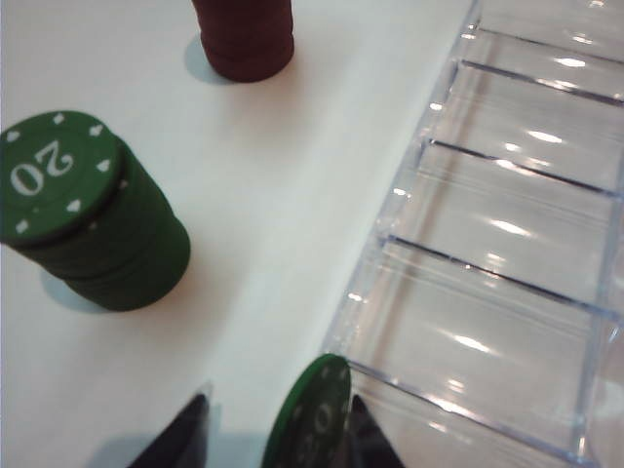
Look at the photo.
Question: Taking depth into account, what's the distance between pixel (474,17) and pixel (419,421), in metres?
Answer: ~0.175 metres

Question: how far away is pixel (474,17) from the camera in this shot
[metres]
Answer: ~0.203 metres

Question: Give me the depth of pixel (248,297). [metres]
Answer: ~0.147 metres

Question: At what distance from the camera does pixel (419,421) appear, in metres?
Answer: ~0.127 metres

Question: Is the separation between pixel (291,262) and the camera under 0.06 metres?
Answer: no

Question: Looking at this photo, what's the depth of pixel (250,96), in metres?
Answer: ~0.188 metres

